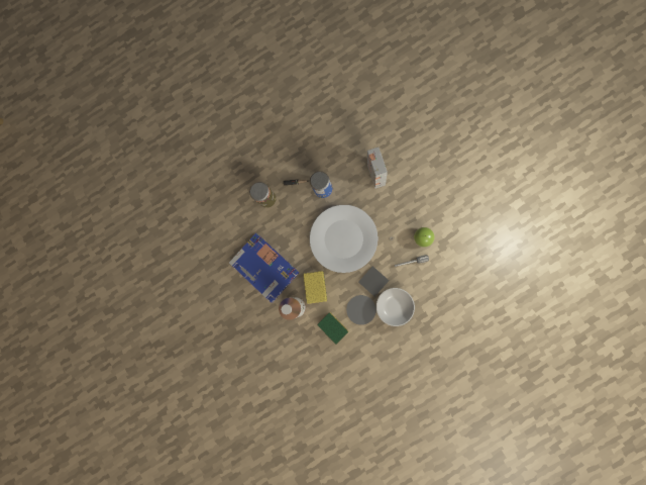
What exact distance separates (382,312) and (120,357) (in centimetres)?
94.3

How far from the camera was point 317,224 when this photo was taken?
59.82 inches

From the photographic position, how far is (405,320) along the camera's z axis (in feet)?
4.741

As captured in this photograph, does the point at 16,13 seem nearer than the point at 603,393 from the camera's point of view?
No

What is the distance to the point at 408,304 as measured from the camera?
1462mm

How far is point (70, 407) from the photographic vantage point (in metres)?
1.557

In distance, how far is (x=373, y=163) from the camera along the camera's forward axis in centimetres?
136.6

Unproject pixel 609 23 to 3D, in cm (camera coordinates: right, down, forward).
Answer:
(99.0, -75.6, 150.7)

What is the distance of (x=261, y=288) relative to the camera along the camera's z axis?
1510 millimetres

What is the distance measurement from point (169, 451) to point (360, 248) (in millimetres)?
963

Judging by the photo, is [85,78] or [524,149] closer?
[524,149]

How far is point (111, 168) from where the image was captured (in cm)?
164.4

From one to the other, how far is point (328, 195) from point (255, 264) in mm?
350

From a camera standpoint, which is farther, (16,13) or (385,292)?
(16,13)

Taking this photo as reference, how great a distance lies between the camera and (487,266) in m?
1.460

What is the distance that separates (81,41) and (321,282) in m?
1.346

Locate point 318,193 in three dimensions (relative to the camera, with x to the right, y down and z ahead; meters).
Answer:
(-0.015, -0.166, 1.474)
